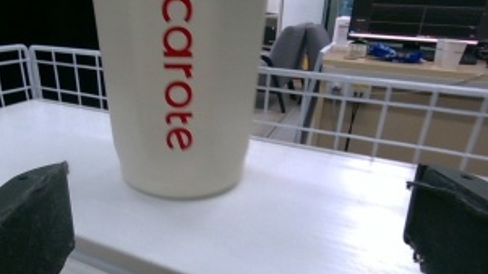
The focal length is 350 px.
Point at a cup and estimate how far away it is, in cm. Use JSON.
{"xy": [179, 73], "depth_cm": 14.8}
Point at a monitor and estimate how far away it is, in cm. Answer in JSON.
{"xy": [440, 0], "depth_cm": 159.6}
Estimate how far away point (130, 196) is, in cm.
18.0
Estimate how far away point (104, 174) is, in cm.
20.3
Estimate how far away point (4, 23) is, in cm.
110.8
